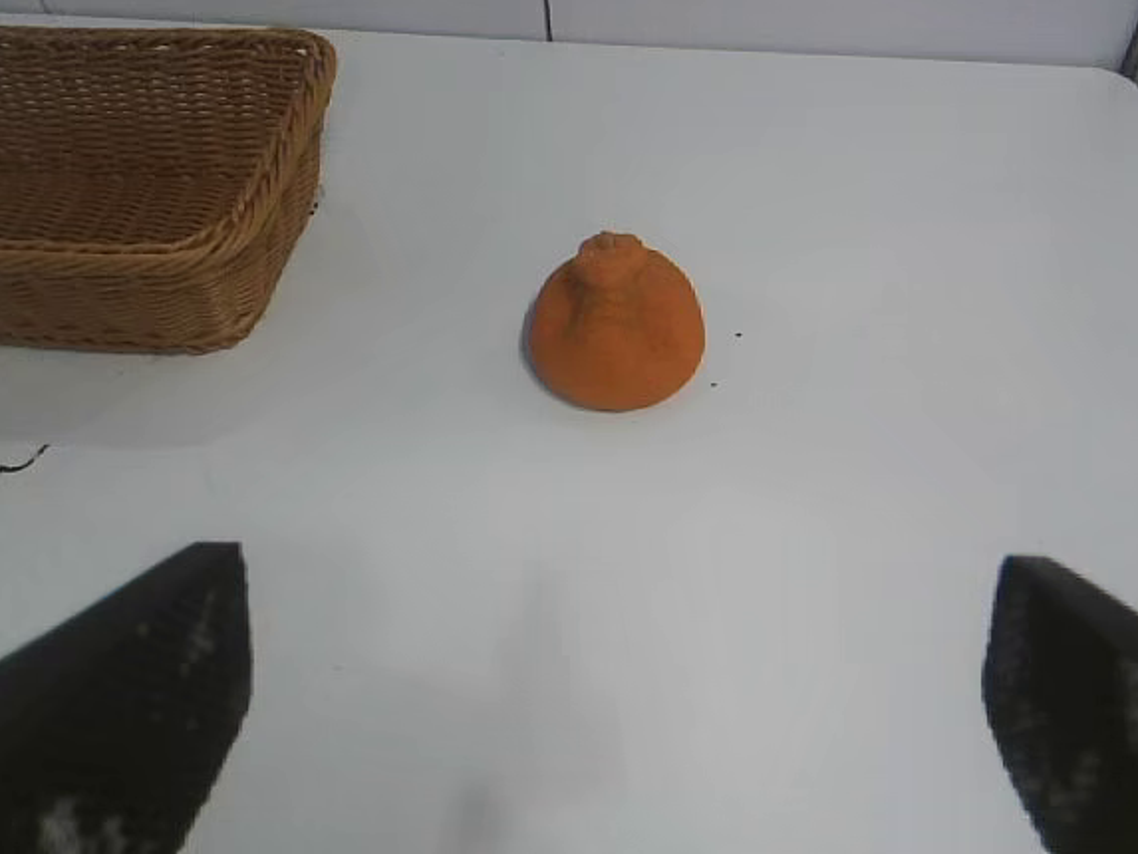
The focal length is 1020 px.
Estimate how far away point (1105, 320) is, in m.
0.507
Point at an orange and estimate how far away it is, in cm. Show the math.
Position in the image: (616, 326)
Edge pixels: (554, 394), (679, 269)
Apparent span = √((679 - 554)² + (394 - 269)²) = 177 px
Actual span ≈ 8.3 cm
Depth = focal length · actual span / apparent span = 1020 · 8.3 / 177 = 47.8 cm
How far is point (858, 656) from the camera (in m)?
0.378
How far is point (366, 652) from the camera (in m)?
0.379
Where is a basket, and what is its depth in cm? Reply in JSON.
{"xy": [149, 281], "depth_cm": 43.2}
